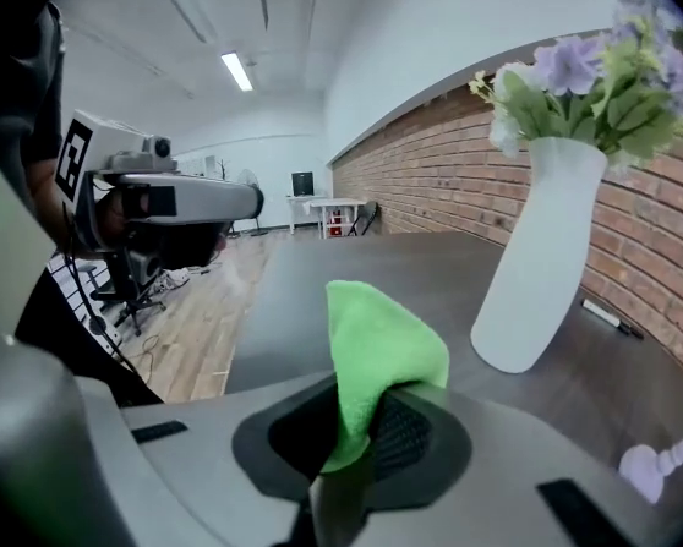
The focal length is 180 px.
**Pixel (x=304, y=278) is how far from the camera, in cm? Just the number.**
38.5

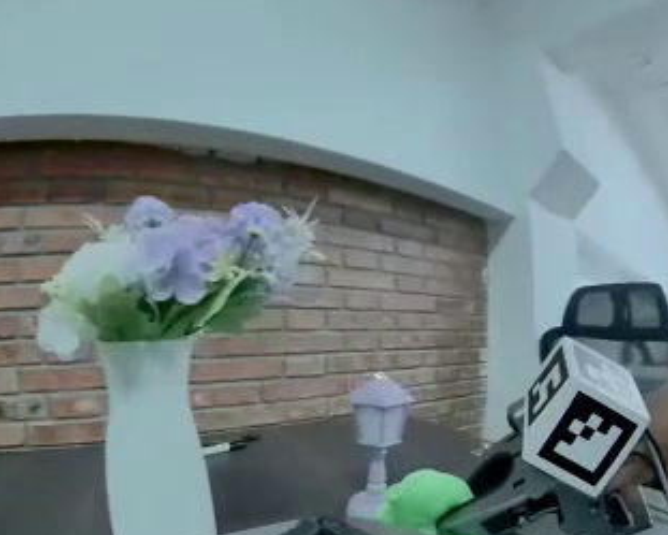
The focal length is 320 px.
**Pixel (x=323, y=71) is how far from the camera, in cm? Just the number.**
82.7

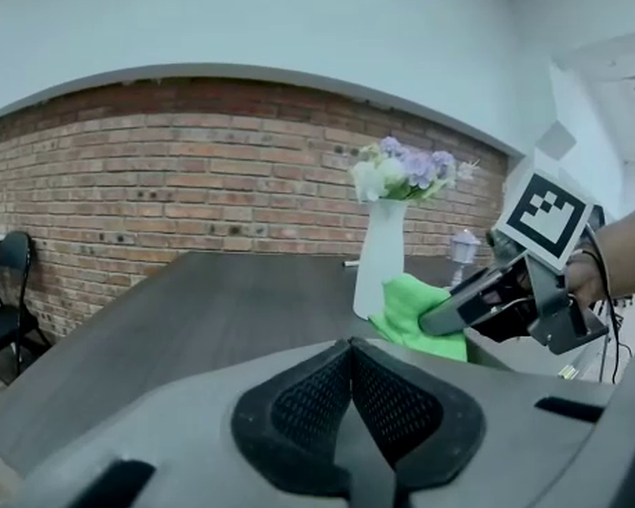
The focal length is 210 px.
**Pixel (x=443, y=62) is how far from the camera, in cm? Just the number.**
61.0

